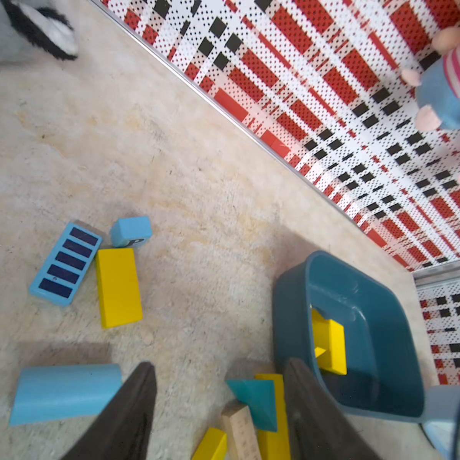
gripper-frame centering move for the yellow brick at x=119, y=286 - left by 8.5 centimeters, then down by 5.3 centimeters
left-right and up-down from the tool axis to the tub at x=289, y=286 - right by 8.8 centimeters, then down by 11.9 centimeters
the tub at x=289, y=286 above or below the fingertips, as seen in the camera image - above
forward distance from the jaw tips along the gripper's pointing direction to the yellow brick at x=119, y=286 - 11.2 centimeters
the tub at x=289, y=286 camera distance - 32.2 centimeters
